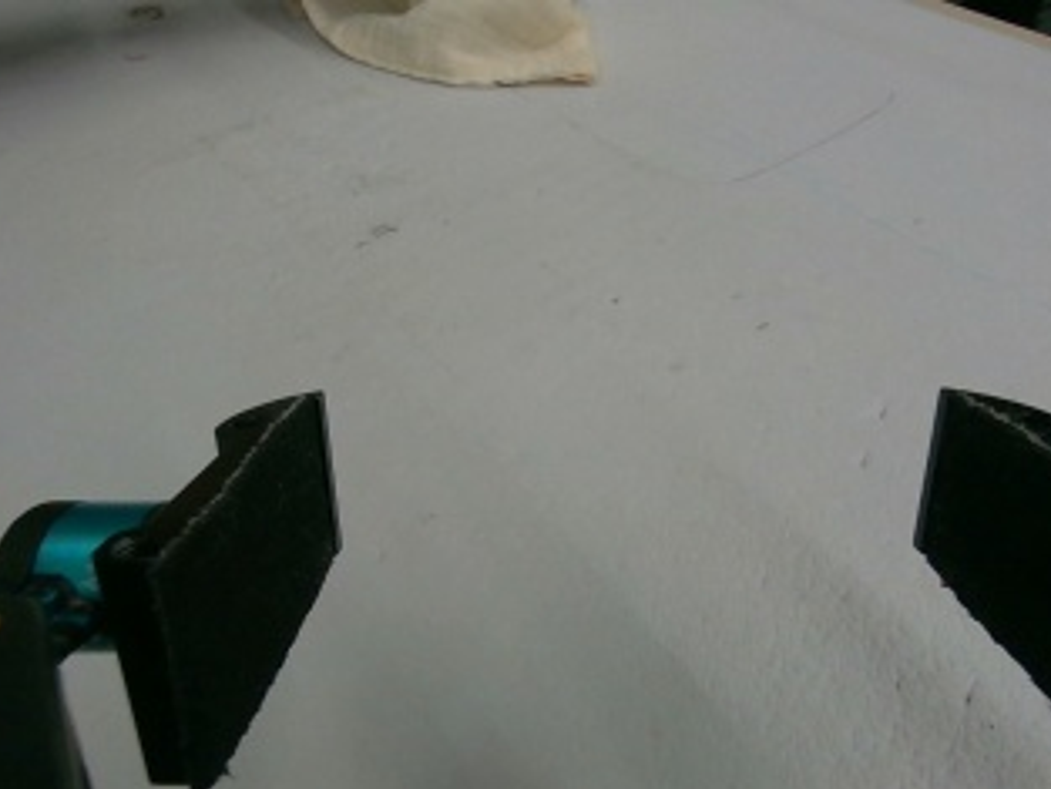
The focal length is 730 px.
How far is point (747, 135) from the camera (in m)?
0.293
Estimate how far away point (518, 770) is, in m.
0.131
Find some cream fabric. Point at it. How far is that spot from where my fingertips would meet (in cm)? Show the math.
Where the fingertips would meet: at (607, 444), depth ~ 11.2 cm
Cream fabric: at (438, 41), depth ~ 32.7 cm
Ahead = object depth - fingertip depth = 32.7 - 11.2 = 21.5 cm
Right of the fingertips ~ -5.9 cm
Down from the fingertips ~ -16.9 cm
Straight-line distance = sqrt(ahead**2 + right**2 + down**2) = sqrt(21.5**2 + (-5.9)**2 + (-16.9)**2) = 28.0 cm
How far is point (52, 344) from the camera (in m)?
0.204
